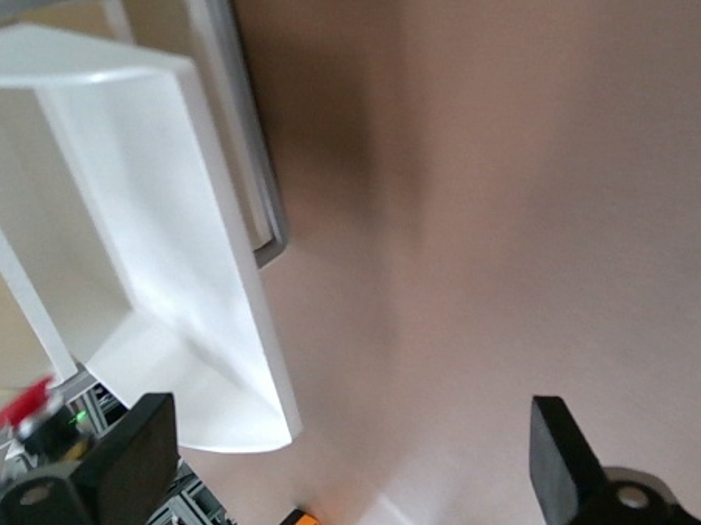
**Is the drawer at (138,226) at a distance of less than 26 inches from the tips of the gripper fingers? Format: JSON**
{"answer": true}

